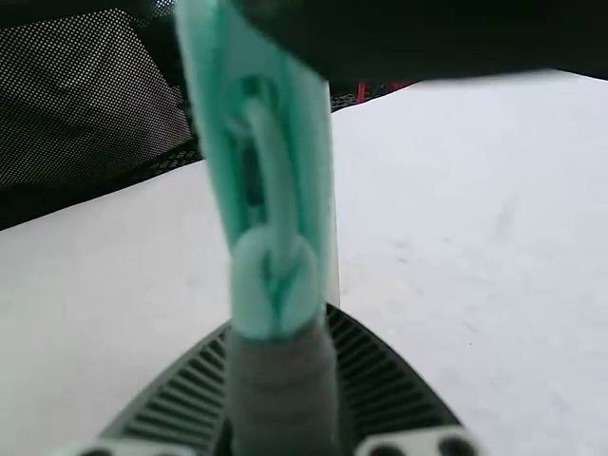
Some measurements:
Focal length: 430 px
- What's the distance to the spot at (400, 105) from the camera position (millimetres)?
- about 590 millimetres
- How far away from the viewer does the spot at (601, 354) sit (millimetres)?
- about 255 millimetres
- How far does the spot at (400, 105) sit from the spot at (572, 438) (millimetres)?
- about 463 millimetres
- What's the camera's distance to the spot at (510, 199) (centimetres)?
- about 39.2 centimetres
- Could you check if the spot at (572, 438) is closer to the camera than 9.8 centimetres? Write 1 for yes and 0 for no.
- 0
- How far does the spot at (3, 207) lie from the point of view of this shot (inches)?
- about 22.6 inches
